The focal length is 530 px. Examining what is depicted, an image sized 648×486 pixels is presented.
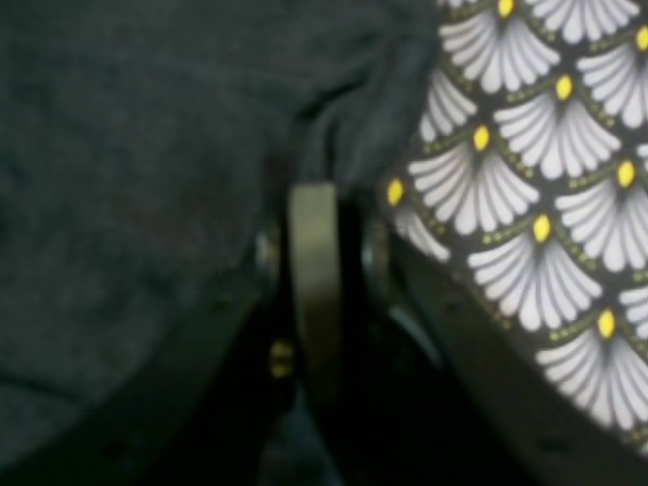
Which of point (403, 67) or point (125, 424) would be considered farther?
point (403, 67)

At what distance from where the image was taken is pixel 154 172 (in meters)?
0.13

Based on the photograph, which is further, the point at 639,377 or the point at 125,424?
the point at 639,377

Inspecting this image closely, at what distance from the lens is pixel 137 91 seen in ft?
0.43

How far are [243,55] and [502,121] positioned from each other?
6.9 centimetres

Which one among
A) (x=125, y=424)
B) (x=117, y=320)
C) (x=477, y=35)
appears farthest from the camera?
(x=477, y=35)

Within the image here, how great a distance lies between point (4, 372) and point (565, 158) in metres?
0.14

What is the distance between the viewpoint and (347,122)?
125 millimetres

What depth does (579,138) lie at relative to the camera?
0.14 metres

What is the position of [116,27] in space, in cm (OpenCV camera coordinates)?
(-5.0, -5.2, 13.2)

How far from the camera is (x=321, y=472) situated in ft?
0.35

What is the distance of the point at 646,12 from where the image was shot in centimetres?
14.4

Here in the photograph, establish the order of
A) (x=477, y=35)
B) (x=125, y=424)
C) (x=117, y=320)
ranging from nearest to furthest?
1. (x=125, y=424)
2. (x=117, y=320)
3. (x=477, y=35)

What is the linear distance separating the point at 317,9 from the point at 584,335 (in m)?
0.10

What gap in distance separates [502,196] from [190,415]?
0.10 m

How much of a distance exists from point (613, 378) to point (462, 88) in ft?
0.27

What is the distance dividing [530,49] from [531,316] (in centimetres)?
7.2

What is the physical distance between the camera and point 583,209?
132mm

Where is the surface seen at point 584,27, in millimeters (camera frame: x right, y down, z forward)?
(71, -59, 143)

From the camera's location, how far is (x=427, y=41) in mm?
140

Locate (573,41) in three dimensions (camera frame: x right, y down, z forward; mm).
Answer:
(68, -54, 142)

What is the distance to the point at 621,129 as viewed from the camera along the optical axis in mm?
137
